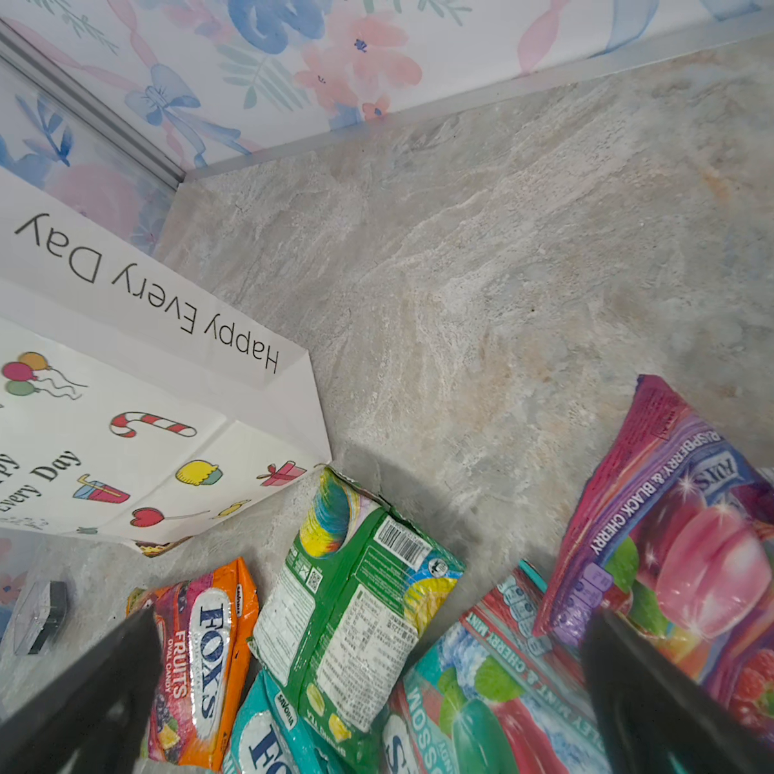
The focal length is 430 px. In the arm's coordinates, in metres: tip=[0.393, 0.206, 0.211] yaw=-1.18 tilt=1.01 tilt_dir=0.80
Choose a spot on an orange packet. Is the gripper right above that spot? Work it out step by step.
Orange packet: at (206, 611)
Where the gripper would land: (537, 610)
Gap right in the picture ≈ -0.269 m
Gap up in the picture ≈ -0.003 m
Picture right, in the arm's axes = (cos(yaw), sin(yaw)) = (cos(-1.18), sin(-1.18)) = (0.381, -0.925)
Picture up, in the arm's axes = (-sin(yaw), cos(yaw)) = (0.925, 0.381)
Move = gap right * picture right + gap up * picture up = -0.269 * (0.381, -0.925) + (-0.003) * (0.925, 0.381) = (-0.105, 0.248) m
Goal = tip + move = (0.393, 0.206) + (-0.105, 0.248) = (0.288, 0.454) m
Length of the move = sqrt((-0.105)^2 + 0.248^2) = 0.269 m
Lined up (within 0.02 m)? 0.269 >= 0.02, so no
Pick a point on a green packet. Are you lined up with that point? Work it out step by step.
Green packet: at (369, 576)
Where the gripper would land: (537, 610)
Gap right in the picture ≈ -0.100 m
Gap up in the picture ≈ 0.019 m
Picture right, in the arm's axes = (cos(yaw), sin(yaw)) = (cos(-1.18), sin(-1.18)) = (0.381, -0.925)
Picture up, in the arm's axes = (-sin(yaw), cos(yaw)) = (0.925, 0.381)
Move = gap right * picture right + gap up * picture up = -0.100 * (0.381, -0.925) + 0.019 * (0.925, 0.381) = (-0.021, 0.100) m
Goal = tip + move = (0.393, 0.206) + (-0.021, 0.100) = (0.372, 0.306) m
Length of the move = sqrt((-0.021)^2 + 0.100^2) = 0.102 m
Lined up (within 0.02 m)? 0.102 >= 0.02, so no
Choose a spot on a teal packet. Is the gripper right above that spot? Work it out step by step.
Teal packet: at (275, 743)
Where the gripper would land: (537, 610)
Gap right in the picture ≈ -0.181 m
Gap up in the picture ≈ -0.075 m
Picture right, in the arm's axes = (cos(yaw), sin(yaw)) = (cos(-1.18), sin(-1.18)) = (0.381, -0.925)
Picture up, in the arm's axes = (-sin(yaw), cos(yaw)) = (0.925, 0.381)
Move = gap right * picture right + gap up * picture up = -0.181 * (0.381, -0.925) + (-0.075) * (0.925, 0.381) = (-0.138, 0.139) m
Goal = tip + move = (0.393, 0.206) + (-0.138, 0.139) = (0.255, 0.345) m
Length of the move = sqrt((-0.138)^2 + 0.139^2) = 0.196 m
Lined up (within 0.02 m)? 0.196 >= 0.02, so no
